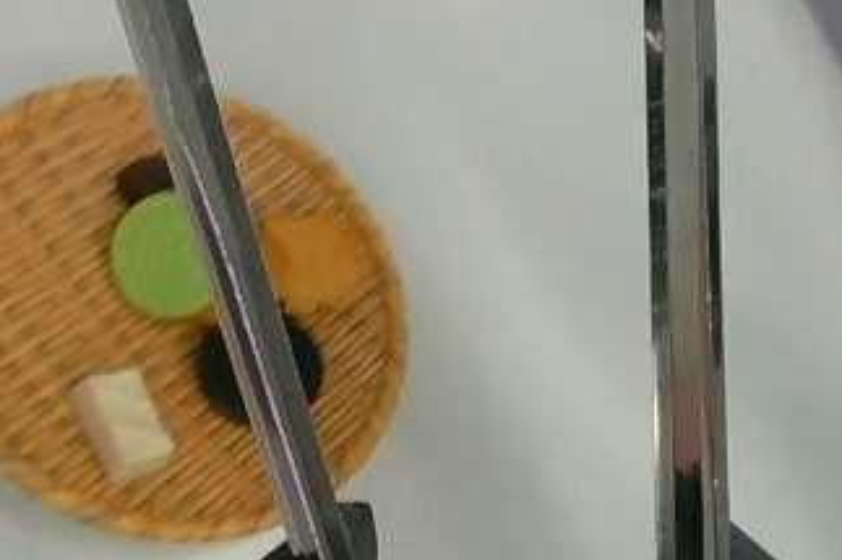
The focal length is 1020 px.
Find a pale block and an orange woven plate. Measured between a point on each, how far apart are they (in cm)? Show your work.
Pale block: at (126, 423), depth: about 34.0 cm
Orange woven plate: at (6, 293), depth: about 34.6 cm
Offset in the image plane: about 6.2 cm
Depth offset = 34.6 - 34.0 = 0.6 cm
Distance = sqrt(offset in the image plane^2 + depth offset^2) = sqrt(6.2^2 + 0.6^2) = 6.2 cm
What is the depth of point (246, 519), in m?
0.36
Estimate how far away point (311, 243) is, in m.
0.40
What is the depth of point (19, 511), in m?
0.34
